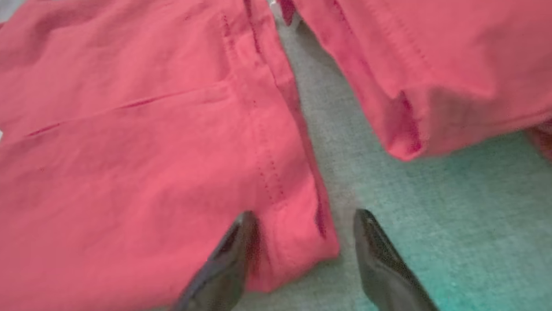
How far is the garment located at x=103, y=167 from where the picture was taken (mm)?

Approx. 123 millimeters

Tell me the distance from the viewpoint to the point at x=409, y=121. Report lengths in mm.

Approx. 81 millimeters

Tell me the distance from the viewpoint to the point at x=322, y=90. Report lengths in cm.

Approx. 13.4 centimeters

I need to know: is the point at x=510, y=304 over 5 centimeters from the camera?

Yes

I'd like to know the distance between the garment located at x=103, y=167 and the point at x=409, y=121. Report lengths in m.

Approx. 0.118 meters

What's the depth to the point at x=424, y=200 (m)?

Approx. 0.095 meters

